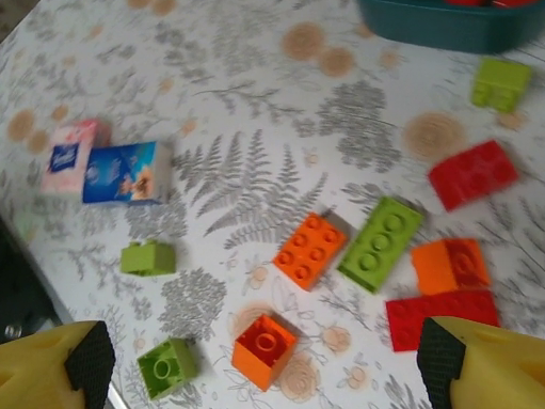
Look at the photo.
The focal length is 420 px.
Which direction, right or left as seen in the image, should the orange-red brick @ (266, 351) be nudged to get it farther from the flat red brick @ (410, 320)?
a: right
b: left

b

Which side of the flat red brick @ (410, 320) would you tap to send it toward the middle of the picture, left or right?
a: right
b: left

a

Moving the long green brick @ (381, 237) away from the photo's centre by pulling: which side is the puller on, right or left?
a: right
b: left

a

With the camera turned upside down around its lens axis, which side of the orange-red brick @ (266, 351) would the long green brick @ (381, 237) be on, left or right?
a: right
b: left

b

